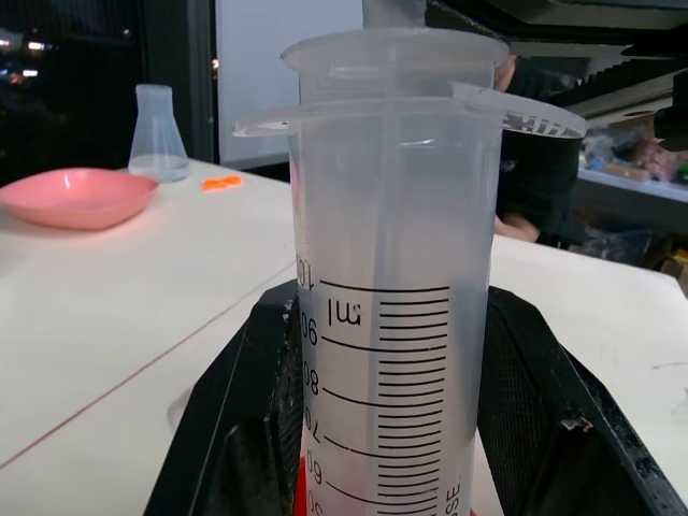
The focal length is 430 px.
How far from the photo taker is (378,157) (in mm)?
68

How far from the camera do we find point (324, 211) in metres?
0.07

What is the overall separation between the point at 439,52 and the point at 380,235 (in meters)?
0.03

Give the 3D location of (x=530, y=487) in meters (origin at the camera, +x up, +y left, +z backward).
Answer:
(-0.035, -0.029, -0.064)

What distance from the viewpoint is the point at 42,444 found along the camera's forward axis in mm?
239

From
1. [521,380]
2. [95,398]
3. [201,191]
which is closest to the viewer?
[521,380]

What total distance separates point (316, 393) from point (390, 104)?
0.06 metres

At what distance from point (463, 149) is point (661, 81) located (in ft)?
0.17

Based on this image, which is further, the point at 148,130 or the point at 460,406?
the point at 148,130

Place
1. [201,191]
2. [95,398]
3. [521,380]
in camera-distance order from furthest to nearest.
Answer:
[201,191] → [95,398] → [521,380]

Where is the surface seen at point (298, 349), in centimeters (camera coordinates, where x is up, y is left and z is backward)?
(-1.8, 0.9, -8.3)

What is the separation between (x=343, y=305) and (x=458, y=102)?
0.04 m

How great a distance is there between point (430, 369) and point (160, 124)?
701mm

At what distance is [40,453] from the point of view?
0.768 feet

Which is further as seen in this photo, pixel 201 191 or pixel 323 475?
pixel 201 191

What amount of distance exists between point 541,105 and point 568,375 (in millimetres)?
46

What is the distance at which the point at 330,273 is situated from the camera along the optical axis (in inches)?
2.93

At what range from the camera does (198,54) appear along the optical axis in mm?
1056

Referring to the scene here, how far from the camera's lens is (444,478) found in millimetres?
81

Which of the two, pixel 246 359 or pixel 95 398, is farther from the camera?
pixel 95 398

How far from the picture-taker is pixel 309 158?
74 mm

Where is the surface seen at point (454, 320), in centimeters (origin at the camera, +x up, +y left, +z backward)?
(-1.0, -1.9, -7.3)

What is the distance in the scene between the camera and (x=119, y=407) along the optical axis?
26.5 cm
